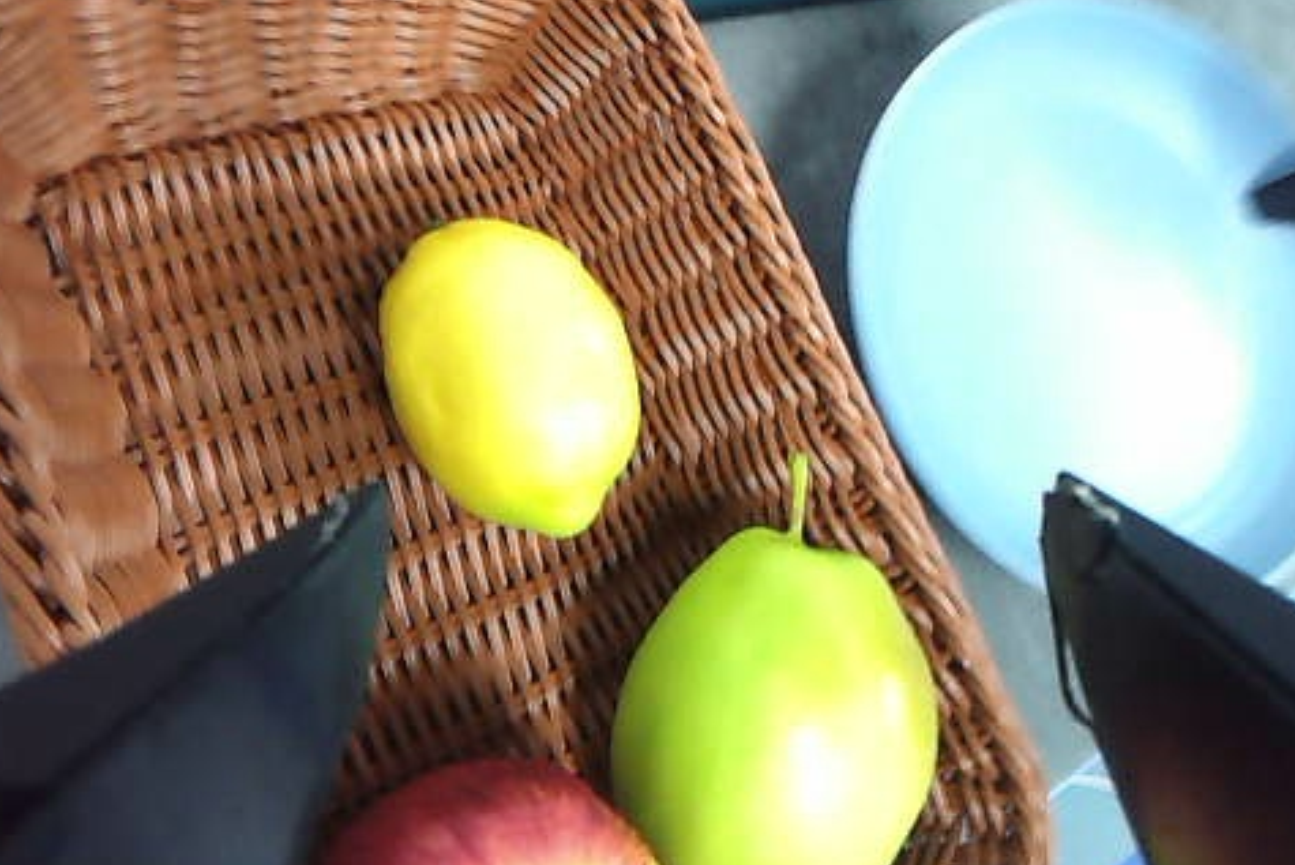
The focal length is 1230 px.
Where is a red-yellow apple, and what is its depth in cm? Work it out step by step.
Pixel: (500, 858)
Edge pixels: (333, 839), (639, 839)
Apparent size = 639 - 333 = 306 px
Physical size: about 5.8 cm
Depth = focal length * physical size / apparent size = 1230 * 5.8 / 306 = 23.3 cm
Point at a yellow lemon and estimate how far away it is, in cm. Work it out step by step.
Pixel: (511, 375)
Edge pixels: (465, 218), (558, 535)
Apparent size = sqrt((558 - 465)^2 + (535 - 218)^2) = 330 px
Physical size: about 7.8 cm
Depth = focal length * physical size / apparent size = 1230 * 7.8 / 330 = 29.1 cm
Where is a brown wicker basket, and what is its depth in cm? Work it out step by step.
Pixel: (154, 53)
Edge pixels: (15, 631), (814, 279)
Apparent size = sqrt((814 - 15)^2 + (631 - 279)^2) = 873 px
Physical size: about 19.4 cm
Depth = focal length * physical size / apparent size = 1230 * 19.4 / 873 = 27.3 cm
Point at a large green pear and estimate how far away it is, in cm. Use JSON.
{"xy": [778, 721], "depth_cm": 26.5}
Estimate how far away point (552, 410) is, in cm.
27.7
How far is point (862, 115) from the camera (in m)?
0.45
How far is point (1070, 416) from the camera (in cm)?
44.6
